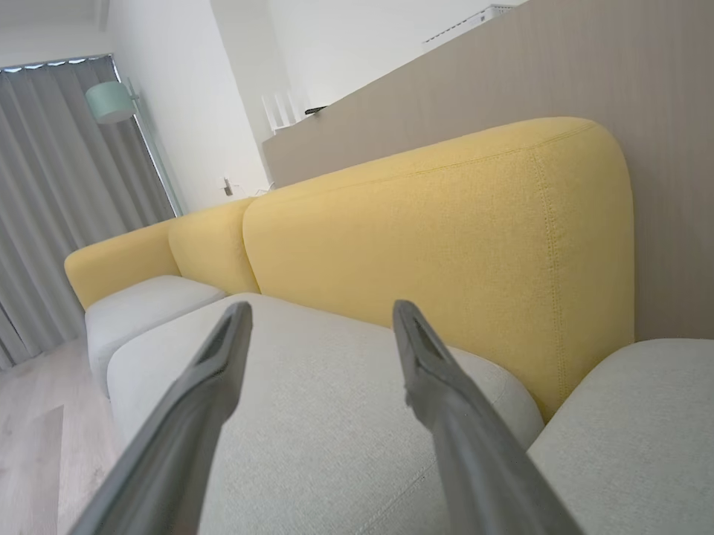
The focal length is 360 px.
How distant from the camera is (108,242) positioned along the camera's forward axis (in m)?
2.14

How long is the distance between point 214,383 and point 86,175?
3.44 metres

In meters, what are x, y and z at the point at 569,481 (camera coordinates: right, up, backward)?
(0.198, -0.201, -0.343)

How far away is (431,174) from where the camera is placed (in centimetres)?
66.5

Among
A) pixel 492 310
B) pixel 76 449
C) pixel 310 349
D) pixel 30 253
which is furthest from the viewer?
pixel 30 253

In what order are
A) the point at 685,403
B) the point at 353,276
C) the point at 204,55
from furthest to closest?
the point at 204,55 → the point at 353,276 → the point at 685,403

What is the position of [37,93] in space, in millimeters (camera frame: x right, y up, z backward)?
(-2391, 1325, -2462)

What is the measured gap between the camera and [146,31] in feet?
6.71

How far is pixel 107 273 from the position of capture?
209.1cm

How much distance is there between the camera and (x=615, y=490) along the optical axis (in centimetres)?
31.9

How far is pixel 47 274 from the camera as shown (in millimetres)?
2512

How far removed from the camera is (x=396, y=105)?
3.330 feet

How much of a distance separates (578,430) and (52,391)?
2.35 metres

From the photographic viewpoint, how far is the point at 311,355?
692 mm

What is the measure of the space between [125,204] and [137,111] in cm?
75.5

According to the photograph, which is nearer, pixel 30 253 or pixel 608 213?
pixel 608 213

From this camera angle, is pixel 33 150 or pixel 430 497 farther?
pixel 33 150

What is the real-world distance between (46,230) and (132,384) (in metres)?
2.57

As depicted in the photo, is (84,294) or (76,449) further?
(84,294)

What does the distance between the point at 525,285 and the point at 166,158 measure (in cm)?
284.6

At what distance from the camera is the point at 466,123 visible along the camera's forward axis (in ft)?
2.92

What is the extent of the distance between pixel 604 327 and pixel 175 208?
3.10 m

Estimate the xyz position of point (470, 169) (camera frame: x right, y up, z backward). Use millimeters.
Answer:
(179, 156, -605)
